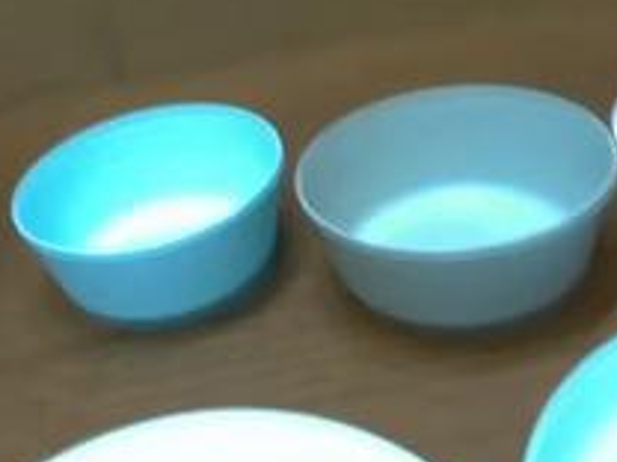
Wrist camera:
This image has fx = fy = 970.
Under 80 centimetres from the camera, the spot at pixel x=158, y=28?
Yes.

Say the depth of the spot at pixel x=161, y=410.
36.0 centimetres.

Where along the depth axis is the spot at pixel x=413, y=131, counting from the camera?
43.0 centimetres.

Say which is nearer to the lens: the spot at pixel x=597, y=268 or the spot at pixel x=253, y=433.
The spot at pixel x=253, y=433.

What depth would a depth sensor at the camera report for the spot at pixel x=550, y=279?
35.3 centimetres.

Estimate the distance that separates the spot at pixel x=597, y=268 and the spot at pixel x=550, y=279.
4.8 centimetres.

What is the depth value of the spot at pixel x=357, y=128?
41.6 centimetres.

